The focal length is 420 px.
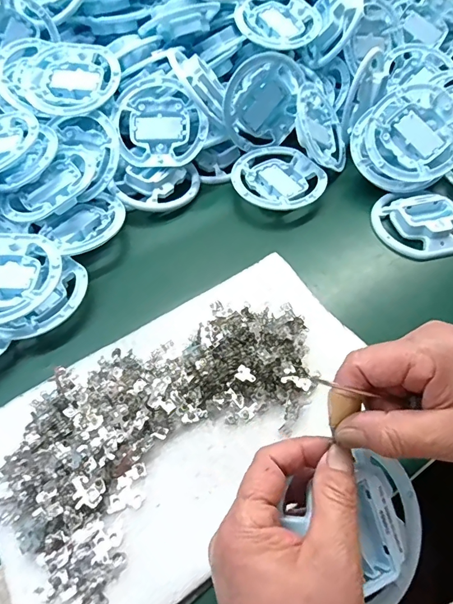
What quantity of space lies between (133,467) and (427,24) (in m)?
0.657

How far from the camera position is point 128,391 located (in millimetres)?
326

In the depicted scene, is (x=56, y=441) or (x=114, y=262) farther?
(x=114, y=262)

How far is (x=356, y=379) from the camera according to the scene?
231 mm

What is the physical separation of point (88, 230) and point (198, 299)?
5.77 inches

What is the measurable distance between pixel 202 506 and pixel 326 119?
45.7 cm

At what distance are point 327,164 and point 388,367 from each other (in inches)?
13.20

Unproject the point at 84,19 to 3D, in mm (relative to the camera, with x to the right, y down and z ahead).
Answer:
(-182, -362, 535)

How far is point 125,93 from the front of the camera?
467 mm

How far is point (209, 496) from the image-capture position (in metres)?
0.297

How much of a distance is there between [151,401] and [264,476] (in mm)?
126

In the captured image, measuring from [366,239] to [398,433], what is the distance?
282 mm

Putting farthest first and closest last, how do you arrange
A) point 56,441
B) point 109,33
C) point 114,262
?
point 109,33 > point 114,262 > point 56,441

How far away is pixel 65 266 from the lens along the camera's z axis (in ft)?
1.338

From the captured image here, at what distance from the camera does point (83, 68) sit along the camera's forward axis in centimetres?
48.6

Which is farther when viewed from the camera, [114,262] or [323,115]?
[323,115]

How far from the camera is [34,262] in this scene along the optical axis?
39.0 centimetres

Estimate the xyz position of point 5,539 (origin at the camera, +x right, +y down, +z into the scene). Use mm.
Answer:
(-144, 155, 278)

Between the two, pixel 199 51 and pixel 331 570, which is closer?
pixel 331 570

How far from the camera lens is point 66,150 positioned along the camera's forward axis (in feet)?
1.518

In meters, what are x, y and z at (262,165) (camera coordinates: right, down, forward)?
(0.044, -0.165, 0.505)

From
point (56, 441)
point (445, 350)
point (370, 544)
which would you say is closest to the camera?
point (445, 350)

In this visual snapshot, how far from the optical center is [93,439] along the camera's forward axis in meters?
0.297
